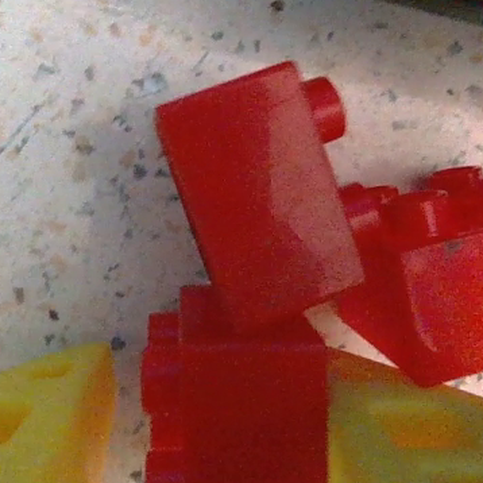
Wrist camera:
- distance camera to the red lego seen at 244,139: 6.6 cm
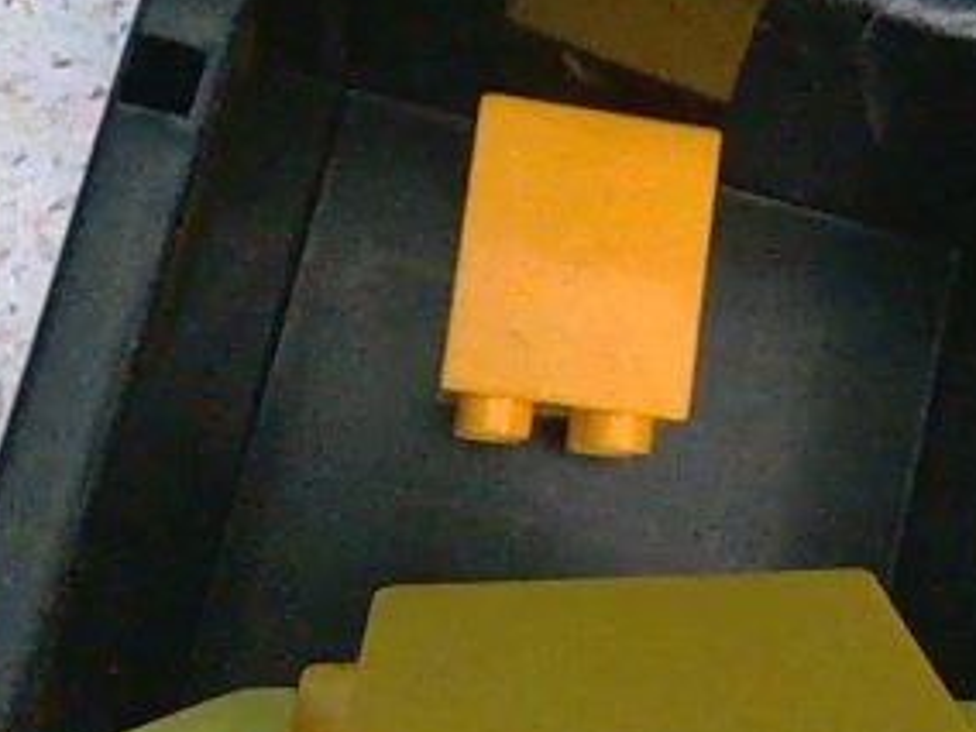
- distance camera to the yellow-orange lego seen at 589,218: 17.0 cm
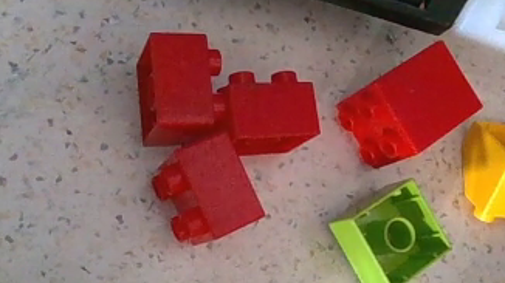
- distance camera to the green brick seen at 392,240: 23.1 cm
